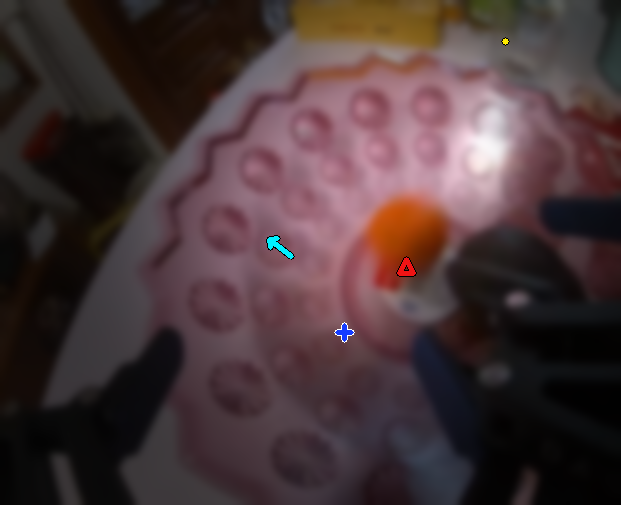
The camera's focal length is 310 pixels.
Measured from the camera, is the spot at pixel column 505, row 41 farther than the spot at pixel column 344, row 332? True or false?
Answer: True.
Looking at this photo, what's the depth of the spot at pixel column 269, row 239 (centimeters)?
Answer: 17.7 cm.
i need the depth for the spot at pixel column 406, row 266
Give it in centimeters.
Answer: 17.3 cm.
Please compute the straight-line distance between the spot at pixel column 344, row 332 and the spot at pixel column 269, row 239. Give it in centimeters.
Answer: 6.7 cm.
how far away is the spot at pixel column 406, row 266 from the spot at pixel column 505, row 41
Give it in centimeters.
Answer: 27.3 cm.
